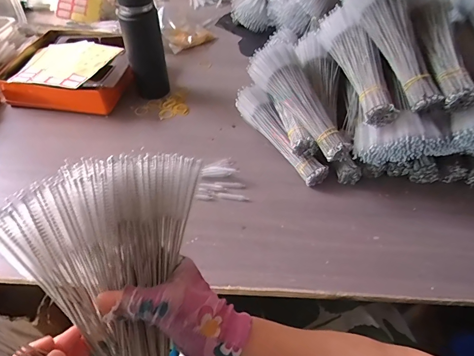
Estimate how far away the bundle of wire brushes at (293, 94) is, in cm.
63.8
